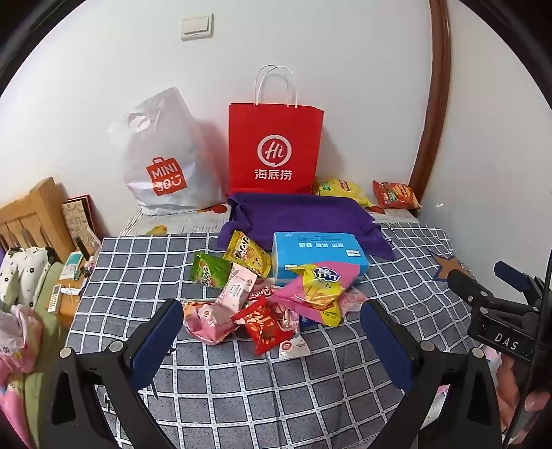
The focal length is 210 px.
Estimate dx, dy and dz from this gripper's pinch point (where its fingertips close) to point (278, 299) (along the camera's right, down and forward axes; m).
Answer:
(0.009, 0.048, 0.159)

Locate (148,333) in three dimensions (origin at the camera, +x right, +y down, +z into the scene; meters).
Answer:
(-0.050, 0.038, 0.069)

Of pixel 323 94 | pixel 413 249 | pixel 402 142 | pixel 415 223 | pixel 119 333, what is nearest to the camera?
pixel 119 333

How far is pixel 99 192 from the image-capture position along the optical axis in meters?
0.576

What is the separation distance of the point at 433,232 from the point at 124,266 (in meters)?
0.838

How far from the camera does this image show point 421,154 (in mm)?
619

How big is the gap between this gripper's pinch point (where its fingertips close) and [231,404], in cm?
17.6

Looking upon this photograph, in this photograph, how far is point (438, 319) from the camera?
279 millimetres

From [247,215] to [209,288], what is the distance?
0.764ft

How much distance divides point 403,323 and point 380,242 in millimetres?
189

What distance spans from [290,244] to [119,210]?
0.667 m

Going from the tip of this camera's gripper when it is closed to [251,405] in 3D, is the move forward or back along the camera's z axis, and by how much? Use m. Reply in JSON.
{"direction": "forward", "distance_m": 0.062}

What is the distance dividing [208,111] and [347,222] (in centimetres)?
48.6

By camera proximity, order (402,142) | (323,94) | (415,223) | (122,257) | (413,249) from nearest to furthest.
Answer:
(122,257)
(413,249)
(323,94)
(415,223)
(402,142)

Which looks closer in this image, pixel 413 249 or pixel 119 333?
pixel 119 333

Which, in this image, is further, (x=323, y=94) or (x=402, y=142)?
(x=402, y=142)

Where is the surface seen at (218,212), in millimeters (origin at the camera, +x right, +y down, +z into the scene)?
(-141, -71, 539)

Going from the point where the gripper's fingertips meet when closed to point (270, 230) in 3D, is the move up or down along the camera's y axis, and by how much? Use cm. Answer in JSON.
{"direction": "up", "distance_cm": 5.6}

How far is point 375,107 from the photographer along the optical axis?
52.9cm

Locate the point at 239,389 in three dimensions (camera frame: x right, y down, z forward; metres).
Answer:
(-0.040, 0.179, 0.208)

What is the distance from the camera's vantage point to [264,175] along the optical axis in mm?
537

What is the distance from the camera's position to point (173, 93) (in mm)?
338

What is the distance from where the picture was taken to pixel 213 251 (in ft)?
1.350

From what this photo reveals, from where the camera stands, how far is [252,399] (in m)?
0.198

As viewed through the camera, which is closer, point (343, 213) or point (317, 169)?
point (343, 213)

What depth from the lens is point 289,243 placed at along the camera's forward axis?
35.9 centimetres

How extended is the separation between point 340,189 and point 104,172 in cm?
79.3
